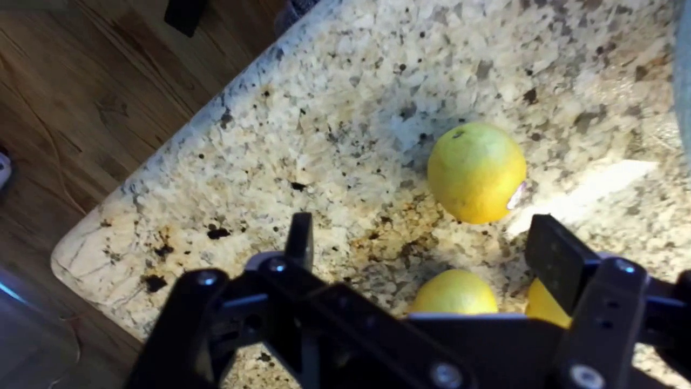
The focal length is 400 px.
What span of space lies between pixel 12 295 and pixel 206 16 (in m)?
1.29

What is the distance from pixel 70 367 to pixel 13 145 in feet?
3.21

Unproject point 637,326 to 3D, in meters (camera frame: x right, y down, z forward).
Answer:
(0.063, 0.029, 0.087)

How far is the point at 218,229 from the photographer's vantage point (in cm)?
30.3

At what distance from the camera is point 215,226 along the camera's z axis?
0.990 feet

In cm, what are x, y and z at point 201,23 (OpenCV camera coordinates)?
(-40.0, -46.9, 108.1)

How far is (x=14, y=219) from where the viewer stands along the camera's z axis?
1.34 meters

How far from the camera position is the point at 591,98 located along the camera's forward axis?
0.829 feet

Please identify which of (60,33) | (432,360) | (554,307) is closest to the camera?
(432,360)

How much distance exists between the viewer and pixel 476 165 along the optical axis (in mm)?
218

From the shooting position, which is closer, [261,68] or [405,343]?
[405,343]

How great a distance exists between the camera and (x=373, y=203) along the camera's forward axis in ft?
0.94

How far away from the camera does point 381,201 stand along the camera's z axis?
28.7 cm

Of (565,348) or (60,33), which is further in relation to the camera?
(60,33)

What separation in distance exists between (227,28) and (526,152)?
1.03 metres

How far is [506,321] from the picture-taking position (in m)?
0.10

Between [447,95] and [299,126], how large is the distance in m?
0.10

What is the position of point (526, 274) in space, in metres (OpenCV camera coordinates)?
(0.140, 0.062, 0.311)

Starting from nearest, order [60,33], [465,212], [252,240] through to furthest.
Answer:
[465,212] < [252,240] < [60,33]

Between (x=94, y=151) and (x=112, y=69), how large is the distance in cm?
27.6

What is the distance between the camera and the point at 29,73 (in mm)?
1140

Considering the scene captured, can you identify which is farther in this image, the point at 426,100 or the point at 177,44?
the point at 177,44

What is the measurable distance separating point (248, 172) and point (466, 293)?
172 mm
